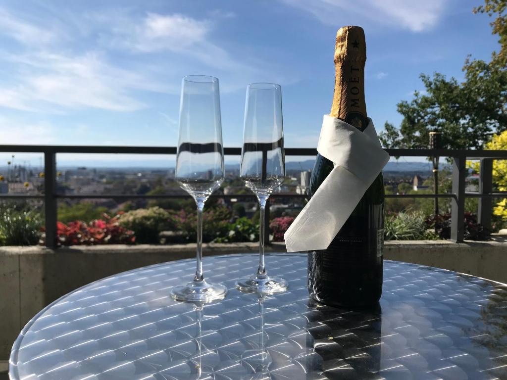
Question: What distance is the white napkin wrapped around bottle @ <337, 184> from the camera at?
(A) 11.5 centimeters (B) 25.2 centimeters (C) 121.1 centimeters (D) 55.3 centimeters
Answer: (D)

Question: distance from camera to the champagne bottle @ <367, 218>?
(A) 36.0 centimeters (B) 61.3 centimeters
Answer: (B)

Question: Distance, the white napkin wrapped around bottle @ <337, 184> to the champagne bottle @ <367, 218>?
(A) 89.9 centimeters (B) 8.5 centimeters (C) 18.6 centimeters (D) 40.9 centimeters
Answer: (B)

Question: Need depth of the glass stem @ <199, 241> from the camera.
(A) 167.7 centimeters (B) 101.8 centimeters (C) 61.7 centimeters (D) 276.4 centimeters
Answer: (C)

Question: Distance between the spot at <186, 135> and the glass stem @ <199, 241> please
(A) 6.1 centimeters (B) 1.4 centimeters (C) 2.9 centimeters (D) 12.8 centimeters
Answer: (D)

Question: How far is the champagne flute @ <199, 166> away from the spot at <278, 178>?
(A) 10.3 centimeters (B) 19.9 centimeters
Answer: (A)

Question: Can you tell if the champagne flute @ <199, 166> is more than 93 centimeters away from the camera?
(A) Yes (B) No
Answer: (B)

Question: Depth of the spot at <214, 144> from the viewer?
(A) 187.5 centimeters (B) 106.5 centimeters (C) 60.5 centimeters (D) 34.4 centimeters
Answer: (C)

